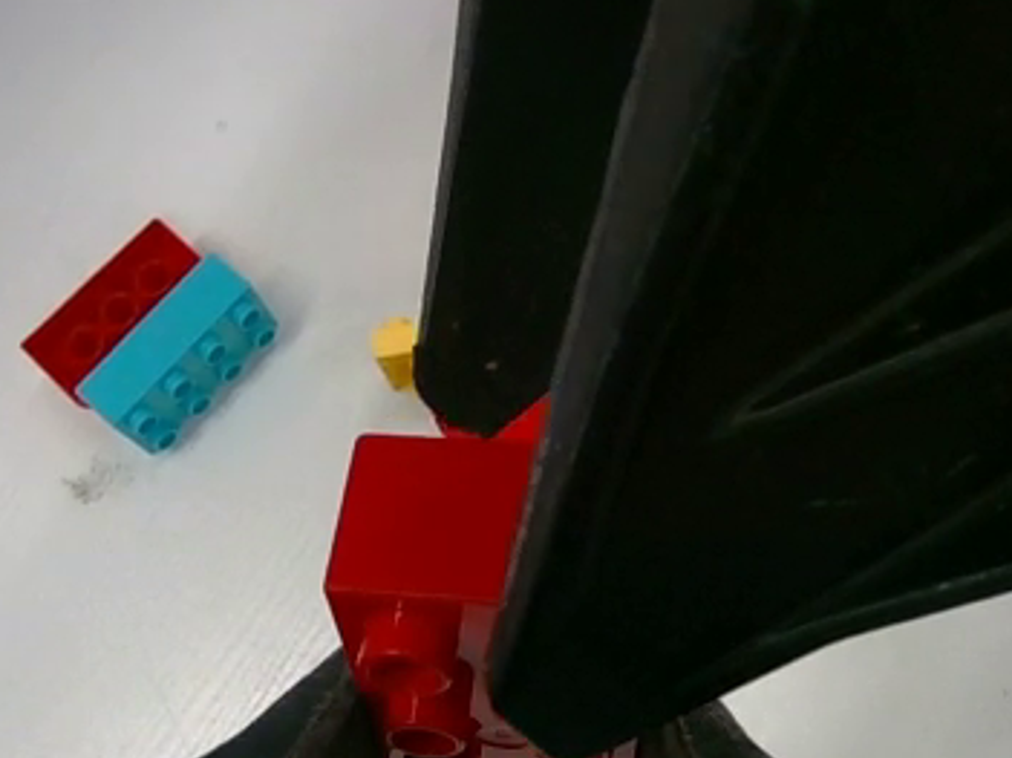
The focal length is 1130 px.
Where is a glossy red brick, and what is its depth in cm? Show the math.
Location: (111, 301)
Edge pixels: (49, 374), (183, 240)
Size in the image = √((183 - 49)² + (374 - 240)²) = 190 px
Actual size ≈ 6.3 cm
Distance = focal length · actual size / size in the image = 1130 · 6.3 / 190 = 37.5 cm
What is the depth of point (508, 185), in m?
0.13
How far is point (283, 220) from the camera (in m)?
0.40
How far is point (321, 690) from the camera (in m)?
0.13
